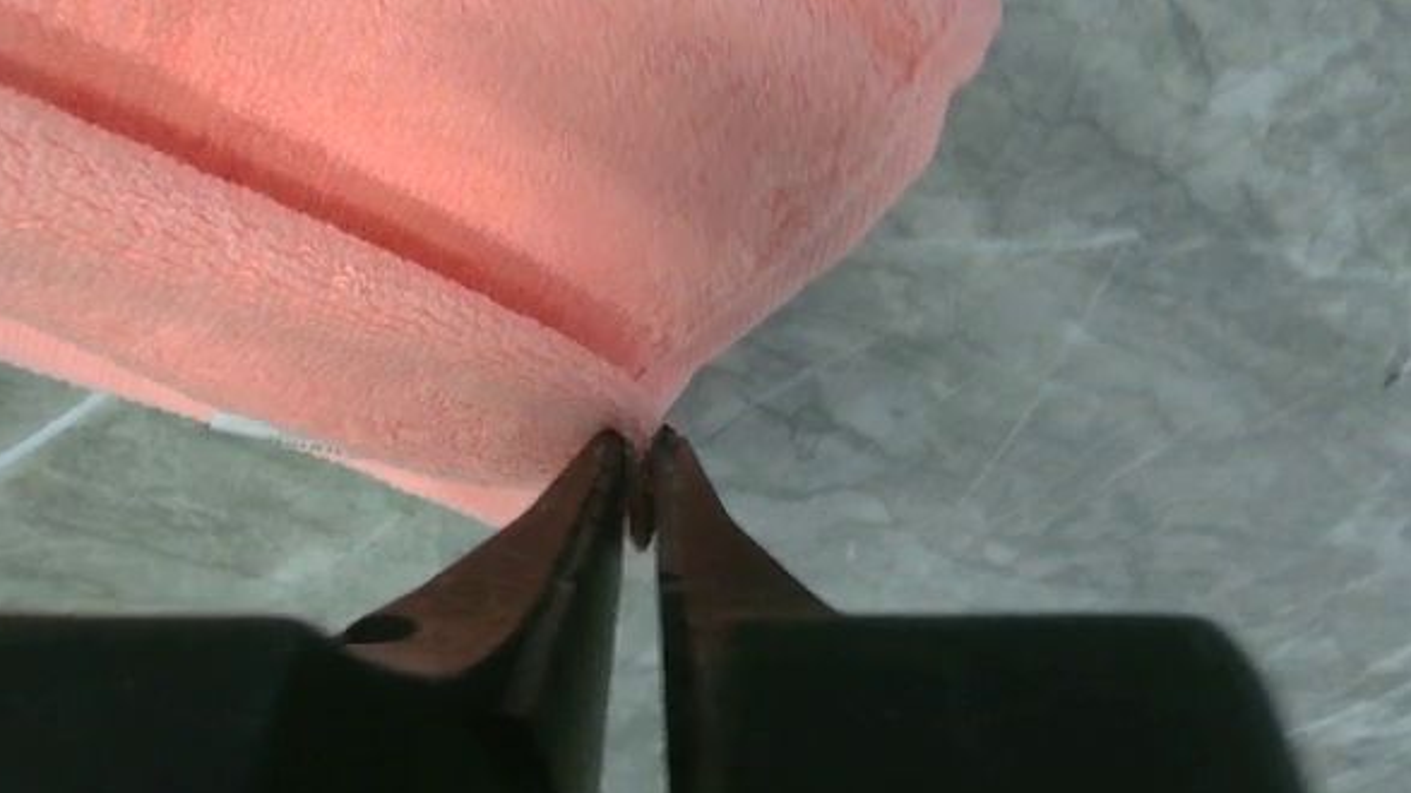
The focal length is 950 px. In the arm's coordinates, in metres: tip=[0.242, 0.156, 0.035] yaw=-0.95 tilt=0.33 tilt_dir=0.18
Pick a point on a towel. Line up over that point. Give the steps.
Towel: pixel (390, 116)
Where the gripper would land: (638, 456)
Gap right in the picture ≈ -0.031 m
Gap up in the picture ≈ 0.053 m
Picture right, in the arm's axes = (cos(yaw), sin(yaw)) = (cos(-0.95), sin(-0.95)) = (0.582, -0.813)
Picture up, in the arm's axes = (-sin(yaw), cos(yaw)) = (0.813, 0.582)
Move = gap right × picture right + gap up × picture up = -0.031 × (0.582, -0.813) + 0.053 × (0.813, 0.582) = (0.025, 0.056) m
New position = tip + move = (0.242, 0.156) + (0.025, 0.056) = (0.267, 0.212) m
Length of the move = √(0.025² + 0.056²) = 0.061 m
Already lined up (within 0.02 m)? 0.061 ≥ 0.02, so no
